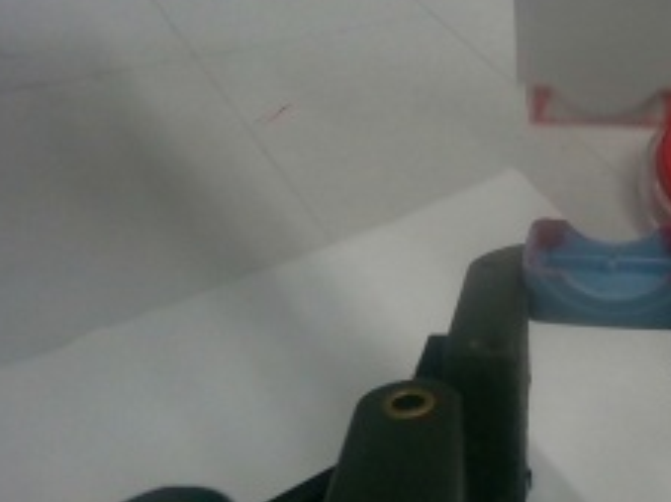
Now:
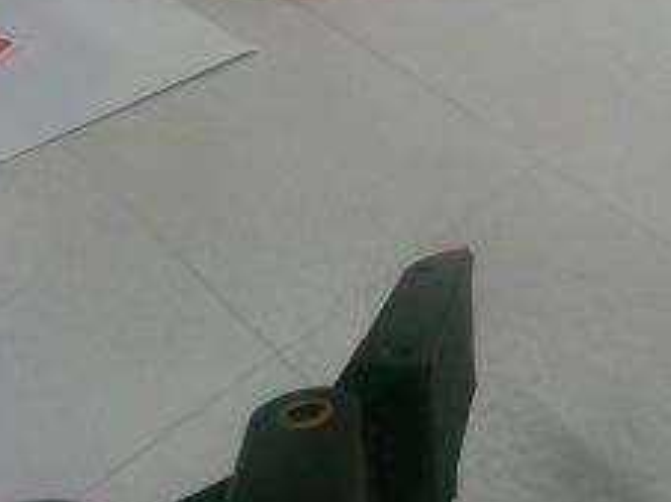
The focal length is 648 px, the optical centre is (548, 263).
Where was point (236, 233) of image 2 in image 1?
out of view
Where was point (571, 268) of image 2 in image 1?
out of view
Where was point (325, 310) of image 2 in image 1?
out of view
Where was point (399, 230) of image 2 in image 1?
out of view
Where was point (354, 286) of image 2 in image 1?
out of view
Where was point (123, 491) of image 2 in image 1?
out of view
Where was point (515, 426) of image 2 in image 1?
out of view
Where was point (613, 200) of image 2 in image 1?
out of view
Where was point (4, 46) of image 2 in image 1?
hidden
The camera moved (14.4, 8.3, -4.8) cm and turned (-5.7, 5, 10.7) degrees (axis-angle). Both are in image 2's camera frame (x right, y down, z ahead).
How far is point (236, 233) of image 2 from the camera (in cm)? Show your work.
In image 1: out of view, so can't triangulate
Depth by eye ~ 16.2 cm
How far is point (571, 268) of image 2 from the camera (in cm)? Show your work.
In image 1: out of view, so can't triangulate
Depth by eye ~ 16.9 cm
